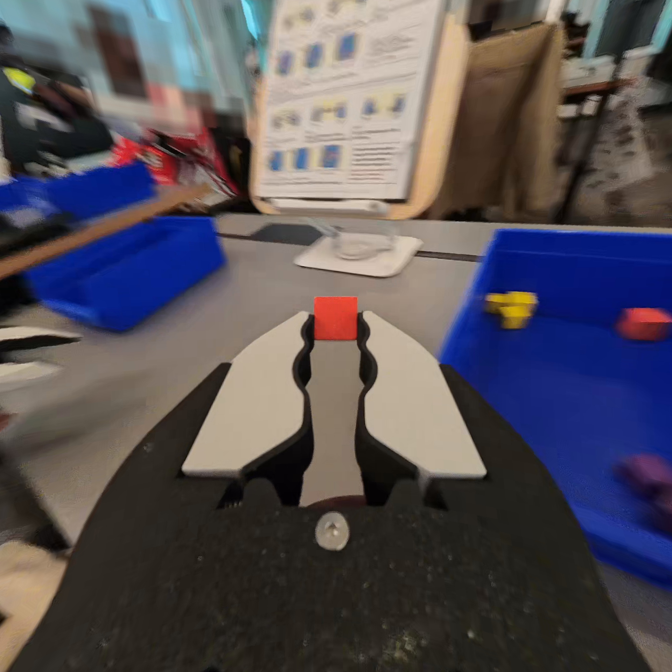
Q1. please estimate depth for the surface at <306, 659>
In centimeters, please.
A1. 3.7 centimeters.

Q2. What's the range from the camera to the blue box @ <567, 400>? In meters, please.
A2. 0.273 meters.

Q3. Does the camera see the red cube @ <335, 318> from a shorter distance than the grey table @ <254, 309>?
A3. Yep.

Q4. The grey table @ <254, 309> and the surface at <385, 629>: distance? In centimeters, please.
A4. 48.3 centimeters.

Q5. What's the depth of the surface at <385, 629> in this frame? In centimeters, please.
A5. 3.9 centimeters.

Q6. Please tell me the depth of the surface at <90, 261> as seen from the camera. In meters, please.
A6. 0.590 meters.

